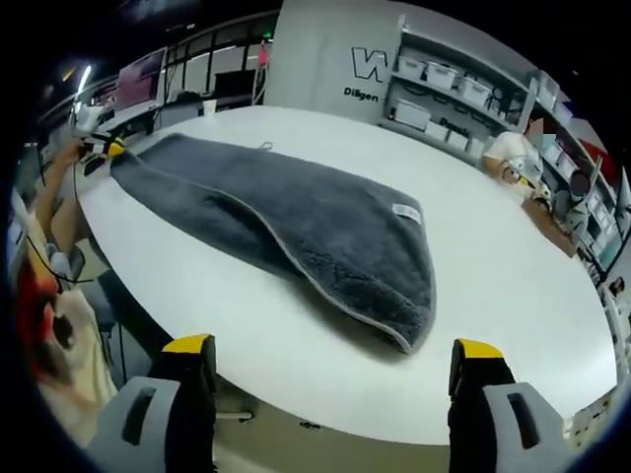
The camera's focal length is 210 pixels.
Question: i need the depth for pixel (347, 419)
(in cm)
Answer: 10.7 cm.

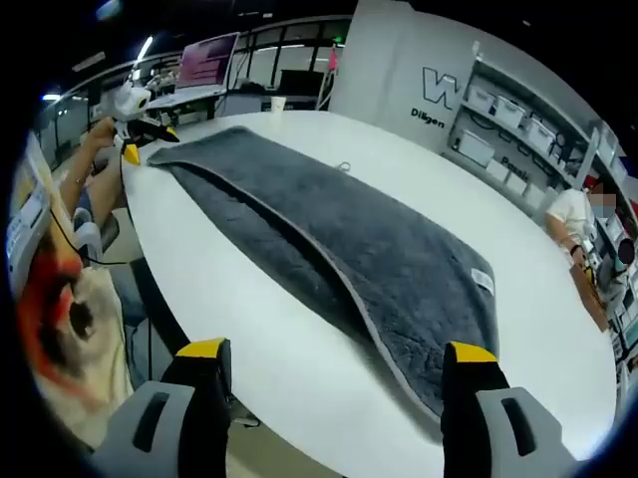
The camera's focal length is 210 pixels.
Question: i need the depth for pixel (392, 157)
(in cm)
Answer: 60.6 cm.

